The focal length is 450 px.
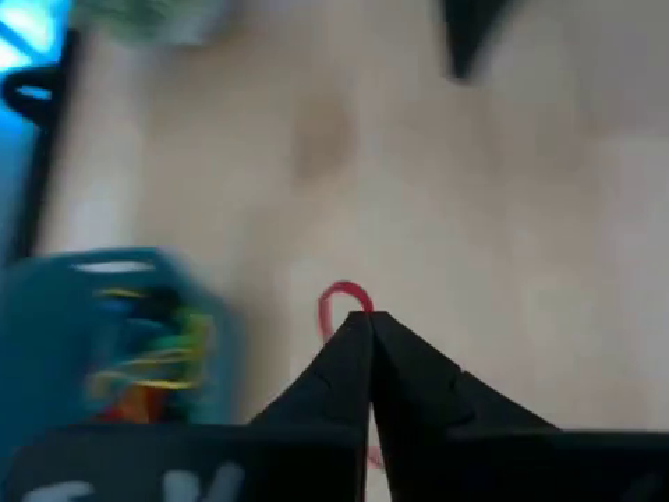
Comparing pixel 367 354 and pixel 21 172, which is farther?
pixel 21 172

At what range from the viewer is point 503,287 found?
25.0cm

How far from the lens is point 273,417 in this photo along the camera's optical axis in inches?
2.35

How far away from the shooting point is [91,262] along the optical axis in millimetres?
268

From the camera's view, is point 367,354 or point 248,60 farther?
point 248,60

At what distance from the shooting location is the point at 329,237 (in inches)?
11.55

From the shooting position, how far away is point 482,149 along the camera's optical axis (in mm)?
281

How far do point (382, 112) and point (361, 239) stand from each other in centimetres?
9.3

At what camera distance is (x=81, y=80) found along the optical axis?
435mm

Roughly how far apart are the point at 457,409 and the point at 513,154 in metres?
0.244

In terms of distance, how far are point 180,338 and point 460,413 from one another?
249 mm

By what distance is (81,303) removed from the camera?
12.14 inches

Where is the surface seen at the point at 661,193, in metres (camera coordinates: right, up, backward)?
(0.171, 0.030, -0.242)

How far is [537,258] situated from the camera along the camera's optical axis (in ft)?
0.819

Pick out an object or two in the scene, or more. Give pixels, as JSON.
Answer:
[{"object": "red rubber band", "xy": [344, 296]}]

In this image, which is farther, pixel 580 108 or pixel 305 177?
pixel 305 177

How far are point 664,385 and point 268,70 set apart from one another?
327 millimetres

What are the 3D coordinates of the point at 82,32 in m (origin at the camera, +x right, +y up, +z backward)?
(-0.264, 0.229, -0.461)
